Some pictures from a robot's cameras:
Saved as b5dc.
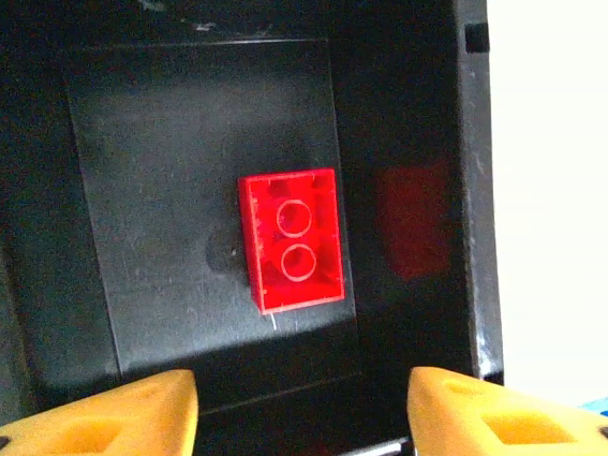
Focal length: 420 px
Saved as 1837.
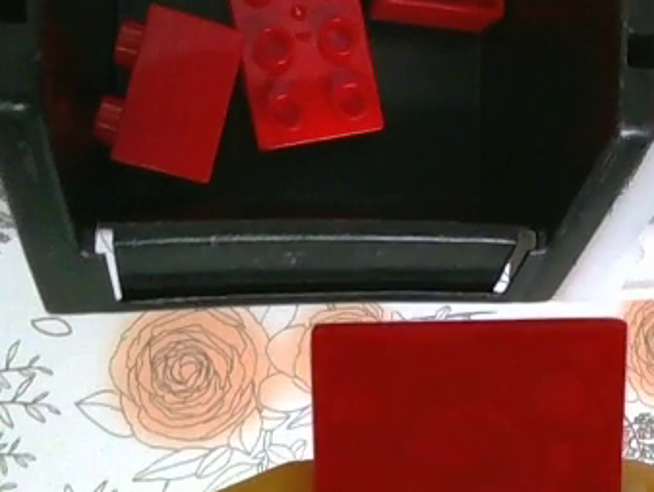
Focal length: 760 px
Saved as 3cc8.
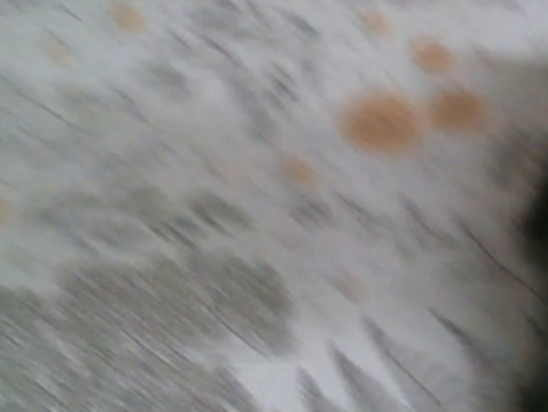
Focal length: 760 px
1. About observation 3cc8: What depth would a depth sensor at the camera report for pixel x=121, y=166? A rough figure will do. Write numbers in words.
thirty-nine centimetres
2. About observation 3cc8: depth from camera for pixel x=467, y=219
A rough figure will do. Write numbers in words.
thirty-six centimetres
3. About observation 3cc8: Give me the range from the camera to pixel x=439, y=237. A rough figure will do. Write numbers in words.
thirty-six centimetres
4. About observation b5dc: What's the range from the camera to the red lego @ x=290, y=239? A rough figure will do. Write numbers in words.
fifteen centimetres
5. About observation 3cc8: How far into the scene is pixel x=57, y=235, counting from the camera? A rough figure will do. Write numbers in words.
thirty-seven centimetres
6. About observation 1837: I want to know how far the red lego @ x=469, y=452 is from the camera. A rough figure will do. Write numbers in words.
eight centimetres
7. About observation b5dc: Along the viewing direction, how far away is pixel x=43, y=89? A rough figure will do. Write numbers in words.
twelve centimetres
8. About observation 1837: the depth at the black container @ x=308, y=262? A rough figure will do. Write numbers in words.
seventeen centimetres
